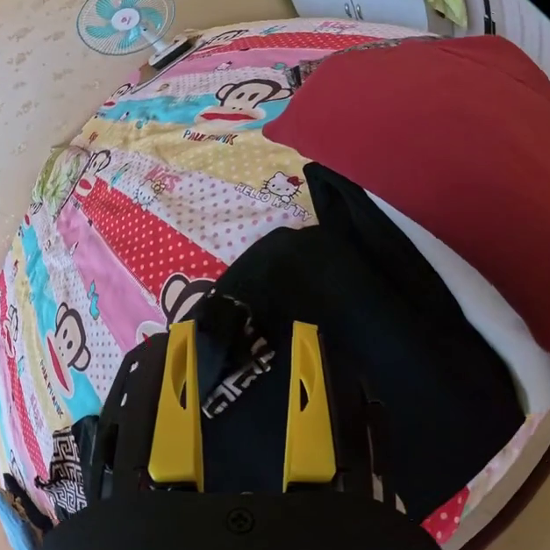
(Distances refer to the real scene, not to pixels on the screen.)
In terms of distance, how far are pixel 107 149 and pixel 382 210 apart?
1.050 m

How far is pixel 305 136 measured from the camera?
0.827 ft

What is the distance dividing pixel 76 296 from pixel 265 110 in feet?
2.287

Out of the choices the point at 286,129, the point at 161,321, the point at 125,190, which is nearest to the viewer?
the point at 286,129

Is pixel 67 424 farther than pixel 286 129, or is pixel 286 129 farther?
pixel 67 424

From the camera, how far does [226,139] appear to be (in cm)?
53.1

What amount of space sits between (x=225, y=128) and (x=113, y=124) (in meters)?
0.803

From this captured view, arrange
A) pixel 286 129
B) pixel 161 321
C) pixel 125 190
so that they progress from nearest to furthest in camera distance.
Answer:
pixel 286 129
pixel 161 321
pixel 125 190

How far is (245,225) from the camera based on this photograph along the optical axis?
42.5 cm

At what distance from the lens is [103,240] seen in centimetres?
56.9

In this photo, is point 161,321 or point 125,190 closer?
point 161,321

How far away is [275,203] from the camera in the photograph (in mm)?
424

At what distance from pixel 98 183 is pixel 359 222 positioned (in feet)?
2.875

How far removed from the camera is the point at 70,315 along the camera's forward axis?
0.532m

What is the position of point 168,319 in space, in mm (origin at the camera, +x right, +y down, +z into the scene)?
(-187, 75, 403)

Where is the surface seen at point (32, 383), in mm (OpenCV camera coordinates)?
(-825, 323, 509)

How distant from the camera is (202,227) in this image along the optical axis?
45.4cm

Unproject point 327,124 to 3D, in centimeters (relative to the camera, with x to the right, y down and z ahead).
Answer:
(5.6, -15.3, 22.9)

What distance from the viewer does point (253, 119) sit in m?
0.535

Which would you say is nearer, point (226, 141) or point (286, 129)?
point (286, 129)

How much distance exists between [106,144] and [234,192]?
0.843 m

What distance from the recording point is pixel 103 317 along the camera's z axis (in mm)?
482

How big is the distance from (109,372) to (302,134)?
558mm
